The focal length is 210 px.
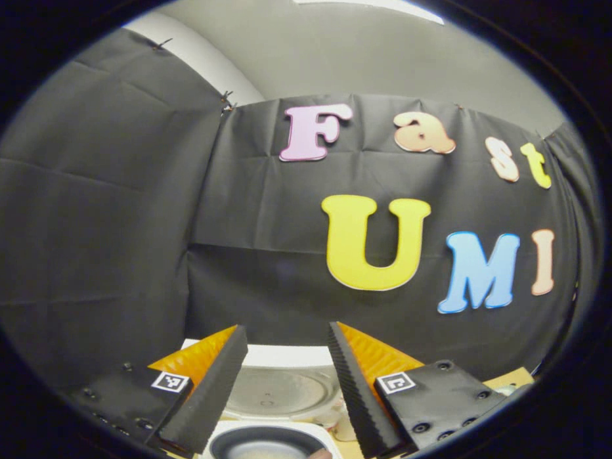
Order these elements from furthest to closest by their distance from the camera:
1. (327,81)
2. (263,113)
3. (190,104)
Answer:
(327,81)
(263,113)
(190,104)

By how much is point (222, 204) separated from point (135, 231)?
1.284 ft

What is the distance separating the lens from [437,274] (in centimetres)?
59.5

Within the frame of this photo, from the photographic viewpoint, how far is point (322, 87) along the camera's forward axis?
208.6 cm

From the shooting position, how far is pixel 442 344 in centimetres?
52.9

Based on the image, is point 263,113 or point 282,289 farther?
point 263,113

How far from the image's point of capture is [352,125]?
807 mm

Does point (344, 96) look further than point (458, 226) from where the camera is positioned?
Yes

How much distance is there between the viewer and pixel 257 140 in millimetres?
920

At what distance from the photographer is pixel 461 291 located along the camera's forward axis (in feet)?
1.834

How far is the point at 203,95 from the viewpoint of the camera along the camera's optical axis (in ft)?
2.698

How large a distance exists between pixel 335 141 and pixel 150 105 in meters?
0.815

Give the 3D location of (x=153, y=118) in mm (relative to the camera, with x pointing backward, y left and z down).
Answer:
(-557, 599, -522)

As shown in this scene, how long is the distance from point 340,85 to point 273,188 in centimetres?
228.1

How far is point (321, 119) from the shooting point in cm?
87.3

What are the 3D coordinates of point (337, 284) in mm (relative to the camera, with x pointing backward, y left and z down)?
(-657, -104, 201)

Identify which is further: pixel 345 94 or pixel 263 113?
pixel 263 113

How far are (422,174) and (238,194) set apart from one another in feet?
2.444

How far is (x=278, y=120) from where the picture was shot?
91.7cm

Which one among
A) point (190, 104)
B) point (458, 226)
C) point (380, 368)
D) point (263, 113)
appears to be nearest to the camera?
point (380, 368)

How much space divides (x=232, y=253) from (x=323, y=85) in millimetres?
2598

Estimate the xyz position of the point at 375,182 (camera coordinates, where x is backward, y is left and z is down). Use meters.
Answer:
(-0.712, -0.255, -0.194)

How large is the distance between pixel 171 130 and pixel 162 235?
520 millimetres
